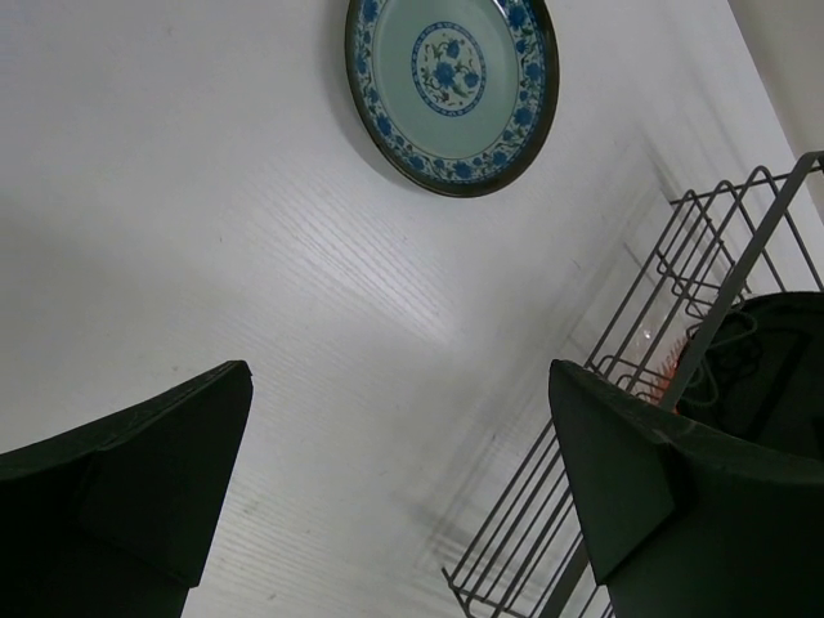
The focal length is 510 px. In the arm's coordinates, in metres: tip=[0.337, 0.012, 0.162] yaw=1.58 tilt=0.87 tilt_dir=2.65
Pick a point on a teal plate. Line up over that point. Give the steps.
Teal plate: at (453, 77)
Where the gripper would land: (270, 310)
Offset right in the image ≈ 0.115 m
Offset up in the image ≈ 0.136 m
Image right, in the arm's axes = (cos(yaw), sin(yaw)) = (cos(1.58), sin(1.58)) = (-0.009, 1.000)
Image up, in the arm's axes = (-sin(yaw), cos(yaw)) = (-1.000, -0.009)
Move = offset right × image right + offset up × image up = 0.115 × (-0.009, 1.000) + 0.136 × (-1.000, -0.009) = (-0.137, 0.114) m
New position = tip + move = (0.337, 0.012) + (-0.137, 0.114) = (0.200, 0.126) m
Distance to move = √((-0.137)² + 0.114²) = 0.178 m
Already lined up (within 0.02 m)? 0.178 ≥ 0.02, so no
